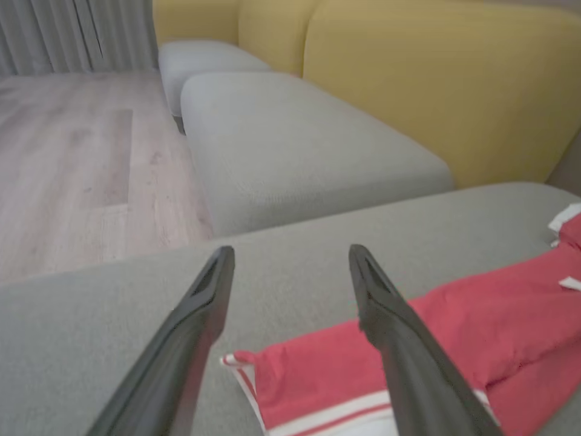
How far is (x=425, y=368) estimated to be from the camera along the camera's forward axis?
60 mm

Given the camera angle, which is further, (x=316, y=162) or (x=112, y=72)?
(x=112, y=72)

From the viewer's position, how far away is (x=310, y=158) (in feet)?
2.122

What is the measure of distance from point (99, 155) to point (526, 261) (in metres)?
1.617

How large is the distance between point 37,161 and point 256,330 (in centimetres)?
156.0

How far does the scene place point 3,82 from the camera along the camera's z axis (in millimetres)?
2374

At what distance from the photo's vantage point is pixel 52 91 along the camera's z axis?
86.86 inches

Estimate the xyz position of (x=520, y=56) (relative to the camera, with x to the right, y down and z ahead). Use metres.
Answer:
(0.485, -0.342, 0.616)

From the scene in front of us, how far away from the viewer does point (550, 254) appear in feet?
1.182

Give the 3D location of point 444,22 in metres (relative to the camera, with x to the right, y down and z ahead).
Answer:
(0.404, -0.513, 0.779)

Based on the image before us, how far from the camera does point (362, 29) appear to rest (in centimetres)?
106.7

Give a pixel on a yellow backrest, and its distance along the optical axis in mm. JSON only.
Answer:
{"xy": [446, 85], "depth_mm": 770}

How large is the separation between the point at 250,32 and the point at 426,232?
218.4 centimetres

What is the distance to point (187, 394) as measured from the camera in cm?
6.0

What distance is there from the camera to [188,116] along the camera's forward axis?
3.717ft

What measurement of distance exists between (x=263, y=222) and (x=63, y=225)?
802 millimetres

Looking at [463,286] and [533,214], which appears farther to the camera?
[533,214]

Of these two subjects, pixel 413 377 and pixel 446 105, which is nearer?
pixel 413 377

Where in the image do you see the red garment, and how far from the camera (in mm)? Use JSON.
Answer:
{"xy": [477, 327], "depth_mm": 253}
